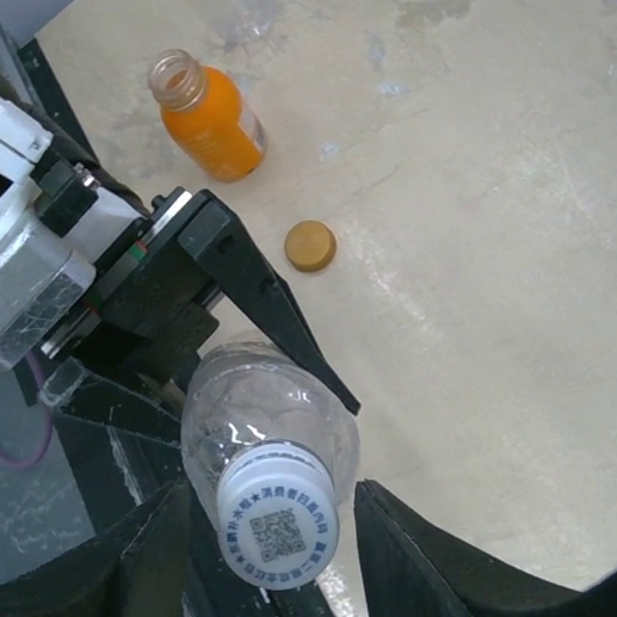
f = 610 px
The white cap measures 1.1 inches across.
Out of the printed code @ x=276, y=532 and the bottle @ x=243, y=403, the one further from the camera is the bottle.
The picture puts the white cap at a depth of 5.3 inches.
